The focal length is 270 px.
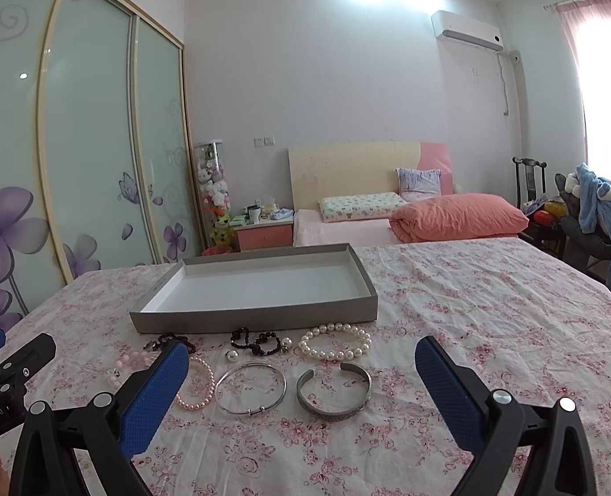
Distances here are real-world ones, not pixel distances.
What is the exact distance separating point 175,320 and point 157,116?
195.0 centimetres

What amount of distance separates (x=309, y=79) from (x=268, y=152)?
77.0 cm

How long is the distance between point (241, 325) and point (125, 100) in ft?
5.690

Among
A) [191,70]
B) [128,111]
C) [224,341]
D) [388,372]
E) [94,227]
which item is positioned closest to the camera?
[388,372]

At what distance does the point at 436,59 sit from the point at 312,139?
5.093 feet

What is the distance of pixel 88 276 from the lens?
1.849 feet

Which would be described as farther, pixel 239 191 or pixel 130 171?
pixel 239 191

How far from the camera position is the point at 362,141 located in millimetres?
2246

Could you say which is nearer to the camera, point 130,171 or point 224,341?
point 224,341

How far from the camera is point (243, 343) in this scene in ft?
0.969

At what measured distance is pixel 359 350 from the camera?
258mm

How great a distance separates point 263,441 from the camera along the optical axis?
170mm

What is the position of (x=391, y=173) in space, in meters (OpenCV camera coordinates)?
(0.757, -0.661, 2.264)

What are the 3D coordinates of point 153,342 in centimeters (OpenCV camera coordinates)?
(-19.5, 11.8, 29.5)

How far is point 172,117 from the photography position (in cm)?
187.9

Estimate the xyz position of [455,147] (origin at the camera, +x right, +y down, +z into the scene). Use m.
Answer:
(1.461, -1.001, 2.254)

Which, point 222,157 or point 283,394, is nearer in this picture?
point 283,394

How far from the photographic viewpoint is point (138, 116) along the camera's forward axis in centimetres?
135.1

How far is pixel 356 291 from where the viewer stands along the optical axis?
1.268 ft

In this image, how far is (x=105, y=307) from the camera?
0.396 metres

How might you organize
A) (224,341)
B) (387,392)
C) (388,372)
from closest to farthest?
(387,392)
(388,372)
(224,341)

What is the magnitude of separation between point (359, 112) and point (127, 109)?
6.033ft

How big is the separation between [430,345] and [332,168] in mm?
2290
